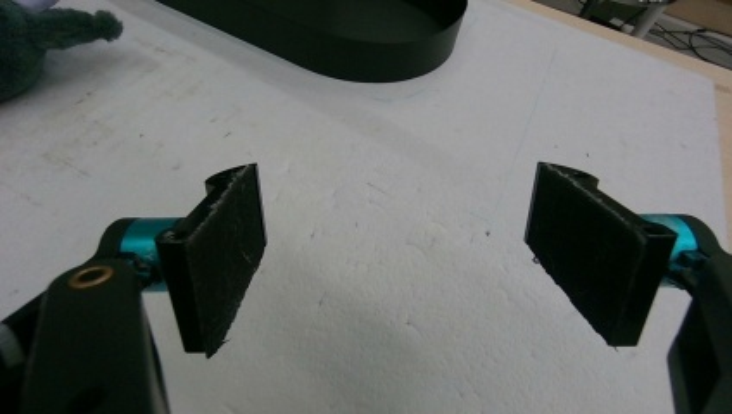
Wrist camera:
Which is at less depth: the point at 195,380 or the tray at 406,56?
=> The point at 195,380.
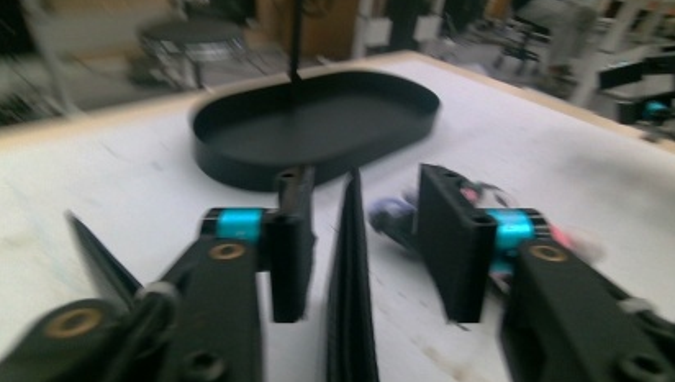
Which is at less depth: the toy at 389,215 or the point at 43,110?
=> The toy at 389,215.
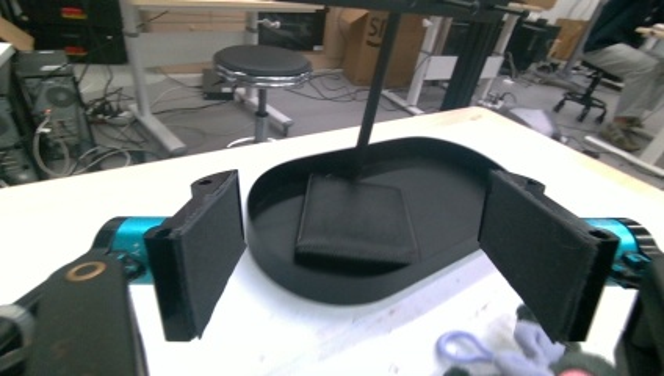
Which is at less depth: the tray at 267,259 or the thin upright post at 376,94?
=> The tray.
